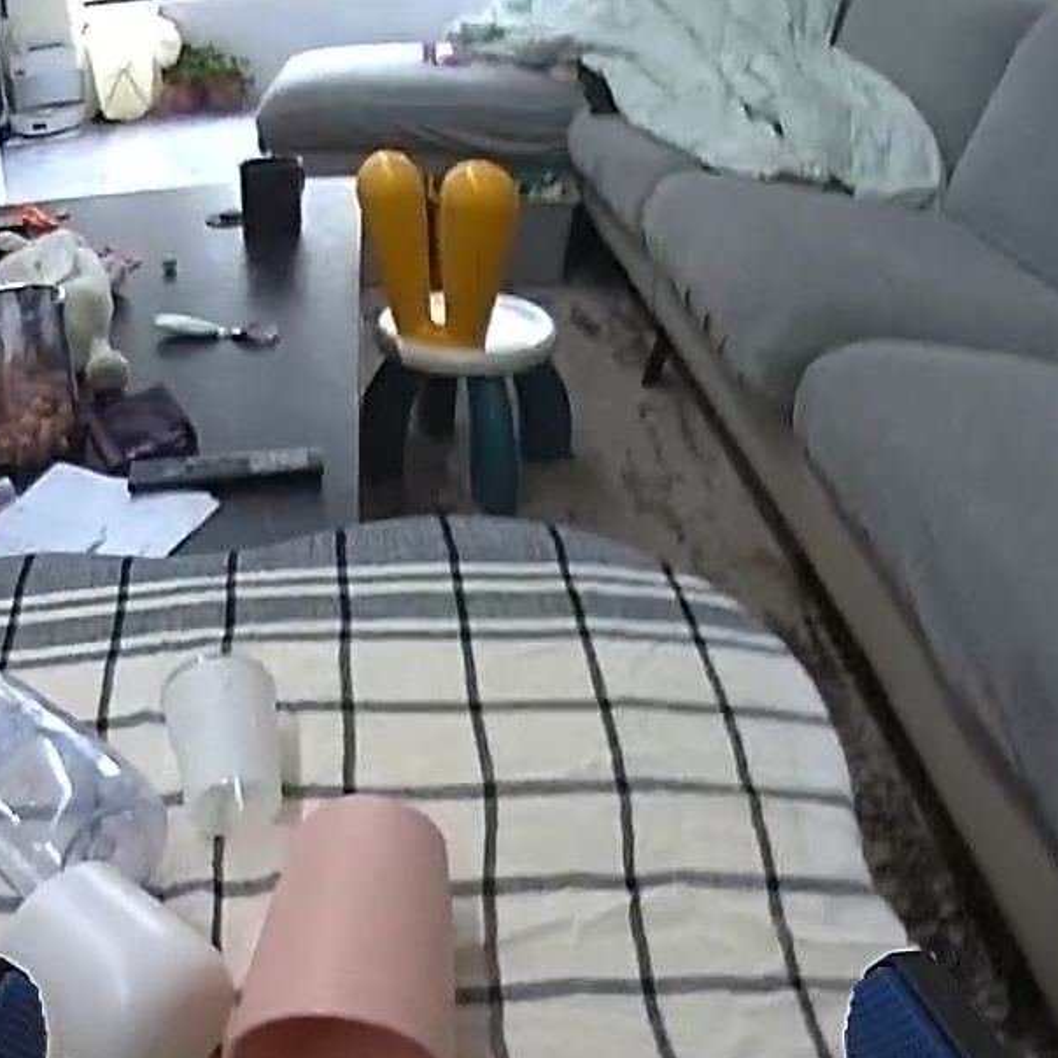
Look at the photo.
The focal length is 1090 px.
Which one, the white cup seen at (x=125, y=1001) or the pink cup seen at (x=347, y=966), is not the leftmost of the two?
=> the pink cup
If the column index for the white cup seen at (x=125, y=1001) were accidentally copied from the pink cup seen at (x=347, y=966), would it be too small or too large, with columns numbered left to right?
=> too large
